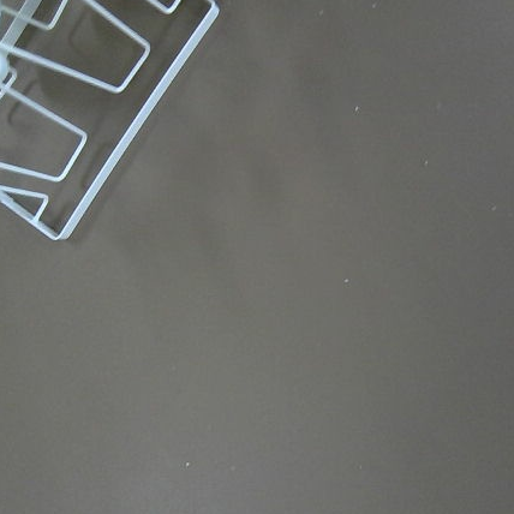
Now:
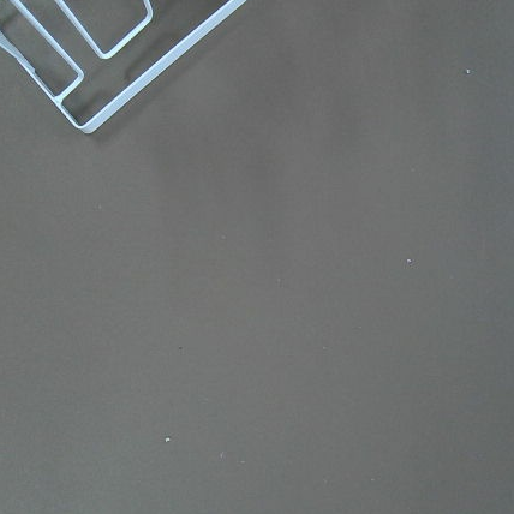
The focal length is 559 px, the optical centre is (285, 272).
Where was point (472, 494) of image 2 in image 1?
out of view
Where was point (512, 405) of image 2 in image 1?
[424, 438]
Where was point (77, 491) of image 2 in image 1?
out of view
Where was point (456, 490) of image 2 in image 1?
out of view
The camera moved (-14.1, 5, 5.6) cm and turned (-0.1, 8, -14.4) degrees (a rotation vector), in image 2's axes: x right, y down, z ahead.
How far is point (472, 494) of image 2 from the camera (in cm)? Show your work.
Match in image 1: out of view, so can't triangulate
Depth by eye ≈ 37.7 cm
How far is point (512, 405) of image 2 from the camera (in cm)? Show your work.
Match in image 1: (424, 438)
Lens distortion: small
With the camera's turn undone = (424, 438) rotated by (0.1, -8, 14.4) degrees = (300, 453)
Shift in x = 300 - 512 = -212 px
Pixels from centre = 300 - 285 = 15 px
Depth = (focal length · move right - pixels from centre · move ahead) / shift = (559 · (-14.1) - 15 · 5.6) / (-212) = (-7881.9 - 84) / (-212) = -7965.9 / (-212) = 37.6 cm
